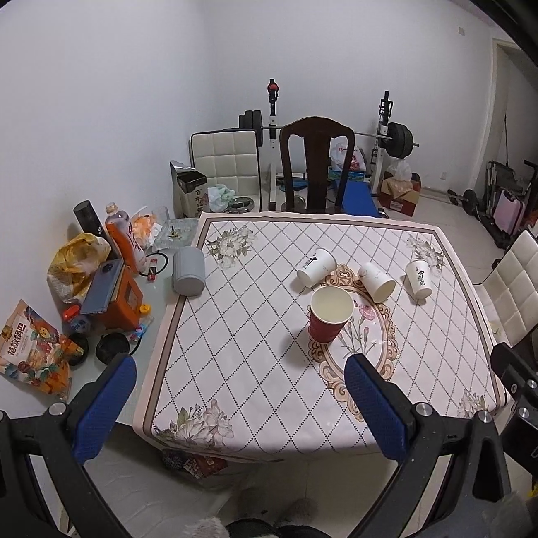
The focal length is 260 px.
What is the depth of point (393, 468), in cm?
78.0
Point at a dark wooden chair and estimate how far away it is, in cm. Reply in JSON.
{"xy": [316, 162], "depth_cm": 124.8}
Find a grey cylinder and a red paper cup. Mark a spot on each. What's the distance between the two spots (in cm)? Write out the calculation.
Grey cylinder: at (189, 271), depth ≈ 60.3 cm
Red paper cup: at (328, 316), depth ≈ 45.0 cm
Difference across the image ≈ 29.8 cm
Depth difference = 60.3 - 45.0 = 15.3 cm
Straight-line distance = √(difference across the image² + depth difference²) = √(29.8² + 15.3²) = 33.5 cm
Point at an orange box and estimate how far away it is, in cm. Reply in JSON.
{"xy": [121, 298], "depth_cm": 53.3}
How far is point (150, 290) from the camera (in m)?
0.681
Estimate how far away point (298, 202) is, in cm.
200.4
